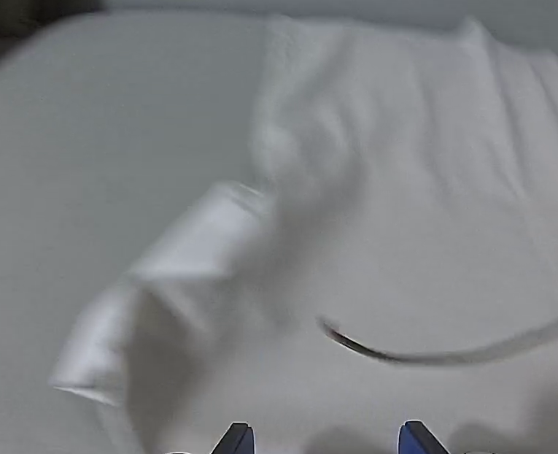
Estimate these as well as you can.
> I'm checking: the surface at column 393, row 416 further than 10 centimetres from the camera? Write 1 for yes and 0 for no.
1
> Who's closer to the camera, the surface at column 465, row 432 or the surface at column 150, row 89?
the surface at column 465, row 432
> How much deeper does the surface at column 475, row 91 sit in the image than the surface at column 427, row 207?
11.4 centimetres
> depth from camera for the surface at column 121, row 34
56.5 centimetres
